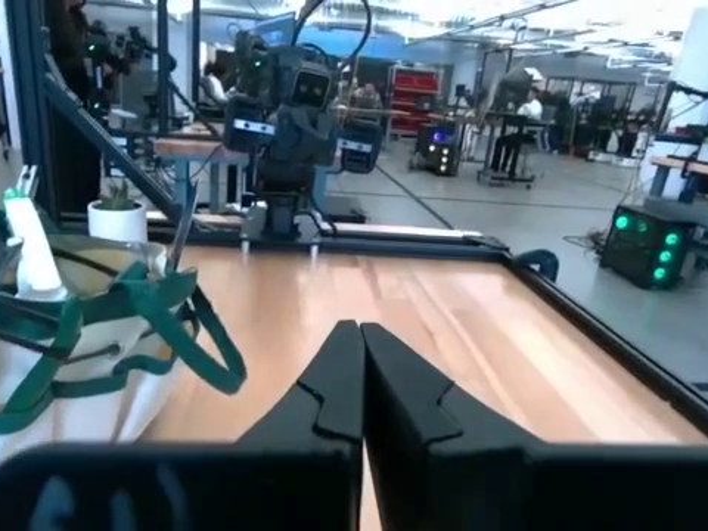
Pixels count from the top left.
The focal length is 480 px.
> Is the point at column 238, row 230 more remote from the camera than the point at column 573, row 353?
yes
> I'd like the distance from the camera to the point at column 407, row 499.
7.1 cm
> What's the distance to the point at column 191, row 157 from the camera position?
193.5 cm
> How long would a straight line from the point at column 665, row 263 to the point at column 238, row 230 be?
322.9 cm
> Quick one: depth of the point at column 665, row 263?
316.0 cm
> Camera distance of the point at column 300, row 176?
72.5 cm
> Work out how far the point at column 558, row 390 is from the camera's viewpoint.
45.7 cm
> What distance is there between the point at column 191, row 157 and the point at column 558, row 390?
180.3 cm
